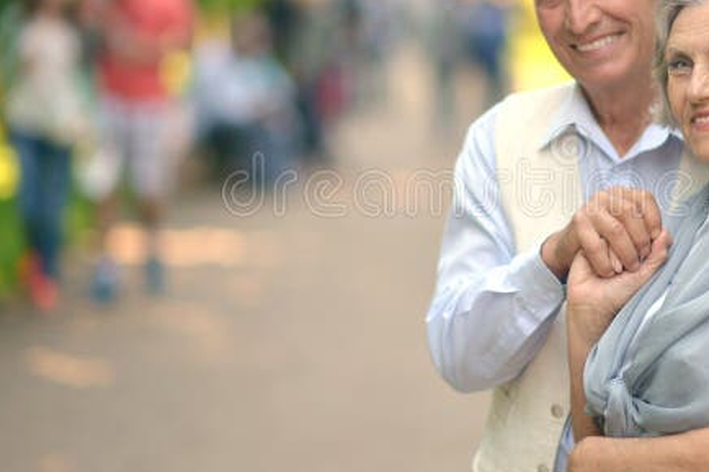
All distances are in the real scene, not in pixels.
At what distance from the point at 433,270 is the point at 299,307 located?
2038mm

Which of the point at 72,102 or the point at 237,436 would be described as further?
the point at 72,102

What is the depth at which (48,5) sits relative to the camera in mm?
10552

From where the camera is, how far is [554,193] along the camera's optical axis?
9.29 ft

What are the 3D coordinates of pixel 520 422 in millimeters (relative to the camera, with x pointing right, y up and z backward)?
(278, -313, -2812)

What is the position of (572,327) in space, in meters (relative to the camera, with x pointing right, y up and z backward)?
(0.33, -0.14, -2.53)

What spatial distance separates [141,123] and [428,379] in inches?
116

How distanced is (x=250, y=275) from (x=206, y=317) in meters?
1.73

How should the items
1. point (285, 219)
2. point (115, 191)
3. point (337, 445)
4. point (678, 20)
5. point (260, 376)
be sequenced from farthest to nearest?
1. point (285, 219)
2. point (115, 191)
3. point (260, 376)
4. point (337, 445)
5. point (678, 20)

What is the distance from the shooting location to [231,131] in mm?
17552

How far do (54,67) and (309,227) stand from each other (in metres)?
5.17

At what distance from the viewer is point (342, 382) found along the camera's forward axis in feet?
29.2

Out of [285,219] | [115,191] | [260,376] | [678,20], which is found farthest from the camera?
[285,219]

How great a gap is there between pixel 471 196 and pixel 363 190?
50.2 ft

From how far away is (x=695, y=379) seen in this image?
234 centimetres

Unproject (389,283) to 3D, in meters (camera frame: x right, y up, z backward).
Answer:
(0.25, -0.34, -12.15)

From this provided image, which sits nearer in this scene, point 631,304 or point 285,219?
point 631,304

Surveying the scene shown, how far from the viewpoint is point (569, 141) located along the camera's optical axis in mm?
2823

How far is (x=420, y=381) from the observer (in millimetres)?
8995

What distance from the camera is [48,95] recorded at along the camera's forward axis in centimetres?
1021

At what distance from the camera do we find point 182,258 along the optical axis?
1289 centimetres

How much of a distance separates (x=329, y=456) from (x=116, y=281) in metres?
3.78

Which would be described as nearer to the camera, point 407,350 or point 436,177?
point 407,350
